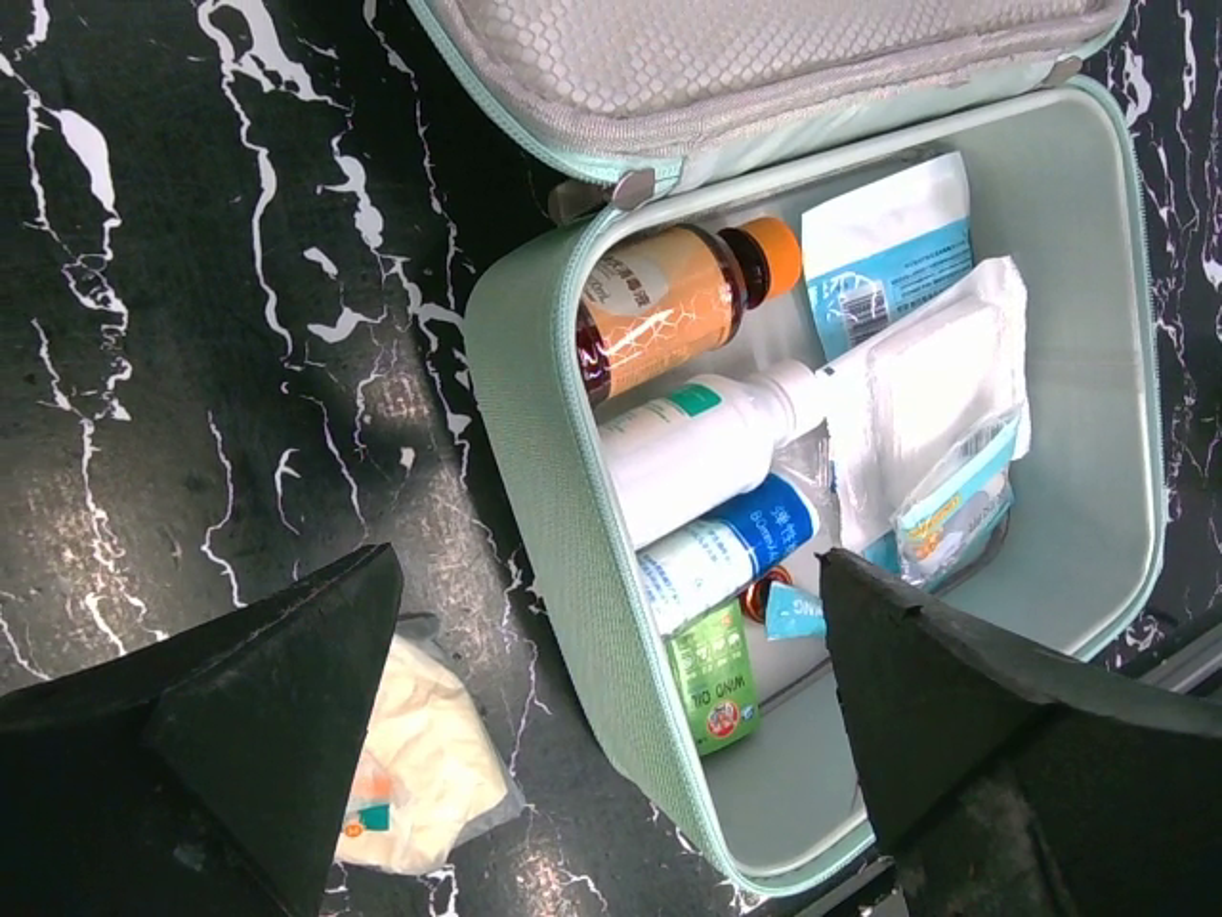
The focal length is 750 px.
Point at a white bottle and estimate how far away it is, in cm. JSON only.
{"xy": [694, 447], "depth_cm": 24.4}
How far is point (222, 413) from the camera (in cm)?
22.6
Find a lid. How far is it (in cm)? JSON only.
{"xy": [617, 86], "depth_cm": 17.6}
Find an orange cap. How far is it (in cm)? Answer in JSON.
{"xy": [774, 237], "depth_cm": 26.0}
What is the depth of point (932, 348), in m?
0.30
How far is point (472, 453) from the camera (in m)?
0.26
